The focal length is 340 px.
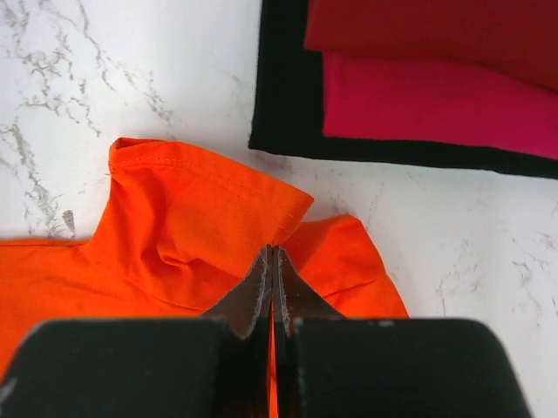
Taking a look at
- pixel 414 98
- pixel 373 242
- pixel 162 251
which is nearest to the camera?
pixel 414 98

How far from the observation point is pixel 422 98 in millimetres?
192

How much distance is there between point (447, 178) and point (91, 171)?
0.839ft

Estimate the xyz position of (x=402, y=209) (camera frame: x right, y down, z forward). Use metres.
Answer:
(0.092, 0.000, 0.250)

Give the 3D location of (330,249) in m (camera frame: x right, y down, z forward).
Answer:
(0.035, 0.026, 0.226)

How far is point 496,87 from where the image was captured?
19.4cm

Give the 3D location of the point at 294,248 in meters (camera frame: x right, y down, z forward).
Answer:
(0.011, 0.025, 0.223)

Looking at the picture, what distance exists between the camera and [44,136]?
230mm

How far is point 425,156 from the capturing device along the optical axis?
0.729 feet

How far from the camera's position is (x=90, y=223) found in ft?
0.761

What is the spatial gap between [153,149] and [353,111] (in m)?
0.124

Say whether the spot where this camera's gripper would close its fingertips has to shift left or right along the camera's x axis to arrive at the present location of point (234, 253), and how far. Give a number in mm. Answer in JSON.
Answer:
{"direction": "left", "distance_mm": 23}

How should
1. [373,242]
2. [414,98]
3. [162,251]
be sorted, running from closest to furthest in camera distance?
[414,98] < [162,251] < [373,242]

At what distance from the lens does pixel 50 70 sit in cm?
23.0

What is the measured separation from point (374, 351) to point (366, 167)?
0.746 ft

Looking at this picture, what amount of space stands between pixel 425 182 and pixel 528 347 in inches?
5.92

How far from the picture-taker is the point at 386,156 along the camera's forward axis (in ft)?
0.739

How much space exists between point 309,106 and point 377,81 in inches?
1.74

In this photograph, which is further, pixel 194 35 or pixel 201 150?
pixel 194 35

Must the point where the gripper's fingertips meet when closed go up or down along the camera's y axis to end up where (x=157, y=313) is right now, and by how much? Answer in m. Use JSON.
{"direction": "down", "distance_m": 0.048}

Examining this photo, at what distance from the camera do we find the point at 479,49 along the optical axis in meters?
0.178

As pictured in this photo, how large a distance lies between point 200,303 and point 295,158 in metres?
0.118

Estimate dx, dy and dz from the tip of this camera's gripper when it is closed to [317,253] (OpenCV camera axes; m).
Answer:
(0.028, 0.008, 0.075)

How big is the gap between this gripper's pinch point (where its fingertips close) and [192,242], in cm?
7.7

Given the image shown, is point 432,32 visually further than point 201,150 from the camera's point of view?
No

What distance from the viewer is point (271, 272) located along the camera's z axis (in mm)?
116

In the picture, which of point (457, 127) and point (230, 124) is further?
point (230, 124)
